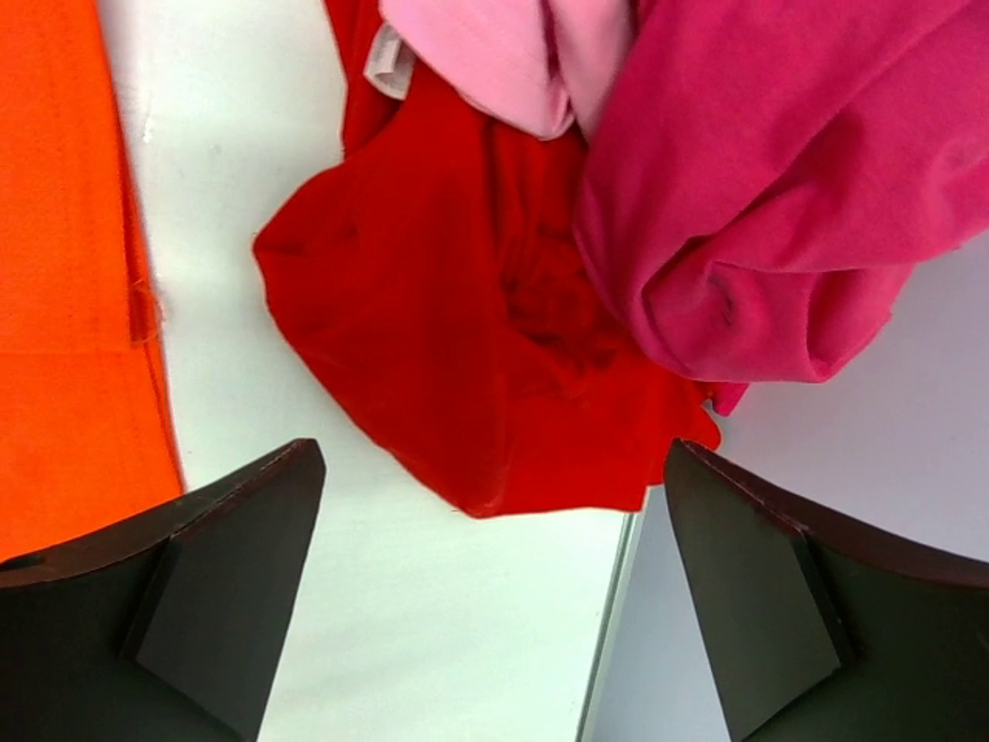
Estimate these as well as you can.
Give the straight-line distance between the pale pink cloth located at (510, 54) and the tool tip.
Options: 119 millimeters | 224 millimeters
119 millimeters
how far sideways is the red t-shirt located at (464, 325) from the tool tip
No need to be exact.
left: 10 millimeters
how far till the fingertips are even with the magenta t-shirt located at (773, 186)
Options: 93 millimeters | 186 millimeters
93 millimeters
Compared with the jaws, is the magenta t-shirt located at (773, 186) on the left or the right?
Options: right | left
right
150 millimeters forward along the gripper axis — would that still leave it short of the red t-shirt located at (464, 325)?
Options: No | Yes
No
